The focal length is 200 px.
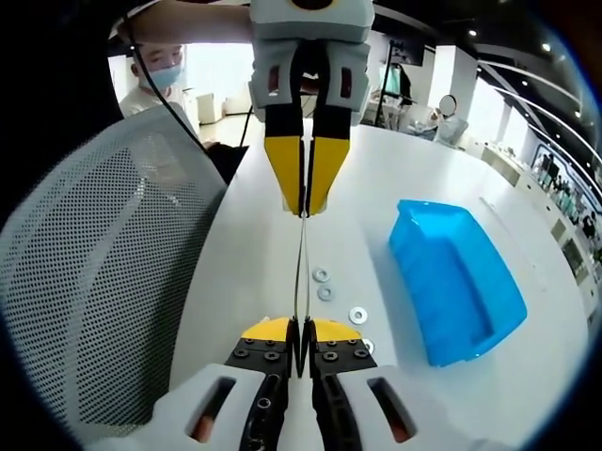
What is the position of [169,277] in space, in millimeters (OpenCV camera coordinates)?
(-141, 51, 171)

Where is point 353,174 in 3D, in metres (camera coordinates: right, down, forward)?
(0.088, -0.098, 0.336)

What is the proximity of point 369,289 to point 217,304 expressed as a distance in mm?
135

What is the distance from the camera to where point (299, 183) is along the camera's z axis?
0.356 feet

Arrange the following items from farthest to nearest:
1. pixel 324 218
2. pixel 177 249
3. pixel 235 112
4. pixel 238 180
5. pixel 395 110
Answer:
1. pixel 235 112
2. pixel 395 110
3. pixel 238 180
4. pixel 324 218
5. pixel 177 249

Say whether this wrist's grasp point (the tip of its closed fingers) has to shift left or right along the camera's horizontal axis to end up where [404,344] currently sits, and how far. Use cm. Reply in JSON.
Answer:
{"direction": "right", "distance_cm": 8.0}

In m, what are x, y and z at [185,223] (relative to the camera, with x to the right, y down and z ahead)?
(-0.140, -0.008, 0.207)

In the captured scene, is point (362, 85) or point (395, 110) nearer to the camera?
point (362, 85)

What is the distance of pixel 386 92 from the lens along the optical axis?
1421 mm

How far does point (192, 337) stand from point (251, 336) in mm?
85

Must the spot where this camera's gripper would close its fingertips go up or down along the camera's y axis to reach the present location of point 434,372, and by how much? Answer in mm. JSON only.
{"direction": "down", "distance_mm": 59}

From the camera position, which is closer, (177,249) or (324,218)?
(177,249)

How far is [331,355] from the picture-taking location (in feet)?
0.23

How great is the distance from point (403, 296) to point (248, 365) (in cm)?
15.7

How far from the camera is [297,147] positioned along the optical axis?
10.3 cm

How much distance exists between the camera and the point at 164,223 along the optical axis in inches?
7.00

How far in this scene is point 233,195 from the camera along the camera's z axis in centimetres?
26.4

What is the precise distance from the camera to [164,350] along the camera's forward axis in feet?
0.42

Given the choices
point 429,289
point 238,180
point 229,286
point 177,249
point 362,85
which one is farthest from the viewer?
point 238,180

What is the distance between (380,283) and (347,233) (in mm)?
71

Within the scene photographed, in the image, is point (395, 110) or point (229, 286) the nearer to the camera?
point (229, 286)

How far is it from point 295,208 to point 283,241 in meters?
0.10

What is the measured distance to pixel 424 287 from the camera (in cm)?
14.3

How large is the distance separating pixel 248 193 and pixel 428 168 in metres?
0.43

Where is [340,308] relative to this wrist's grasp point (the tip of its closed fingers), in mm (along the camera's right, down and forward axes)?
(26, 5, 31)

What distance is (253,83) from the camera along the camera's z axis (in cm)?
9.7

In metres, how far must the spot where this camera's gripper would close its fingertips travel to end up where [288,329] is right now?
0.04
